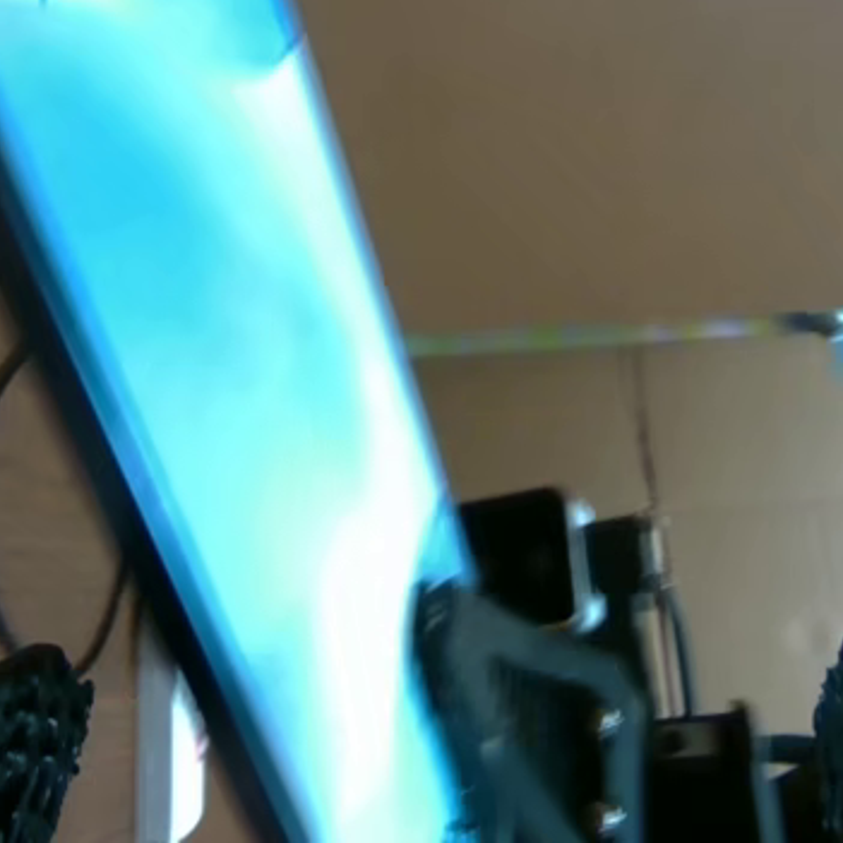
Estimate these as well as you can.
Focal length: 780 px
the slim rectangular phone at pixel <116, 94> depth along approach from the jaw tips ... 1.8 cm
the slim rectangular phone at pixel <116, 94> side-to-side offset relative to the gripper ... 3.6 cm to the left
